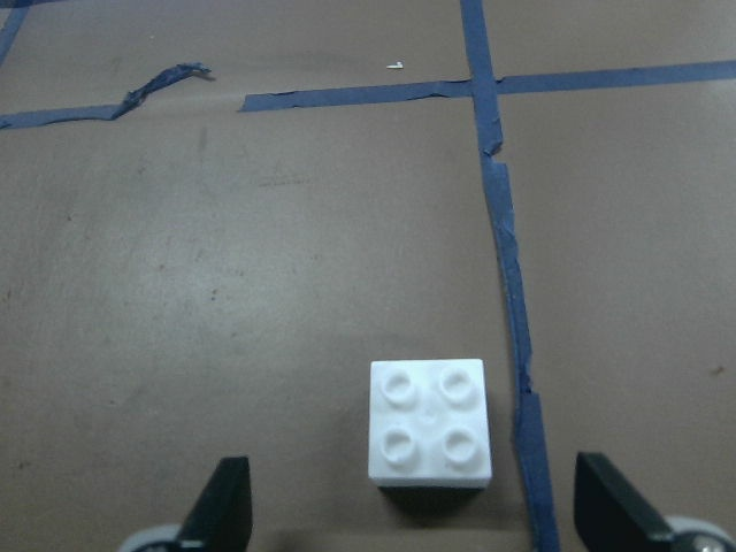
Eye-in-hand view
<question>please estimate depth for the point at (353, 301)
Use millimeters.</question>
<answer>185 mm</answer>
<question>What's the distance from my viewpoint to the point at (626, 265) in millimeters?</question>
<answer>181 mm</answer>
<question>The point at (36, 370) vs the point at (699, 68): is the first one farther from the camera?</question>
<answer>No</answer>
<question>Compare the depth of the point at (372, 183) and the point at (643, 439). Which is farther?</question>
<answer>The point at (372, 183)</answer>
<question>If you measured straight from the point at (353, 301) to the point at (372, 183) with a ruler, what would you get in millimeters?</question>
<answer>51 mm</answer>
<question>In the actual world, the point at (89, 303) is how far from the point at (626, 265) in millimeters?</question>
<answer>192 mm</answer>
<question>Guess how far the point at (89, 303) is from the lens. Use millimeters.</question>
<answer>196 mm</answer>
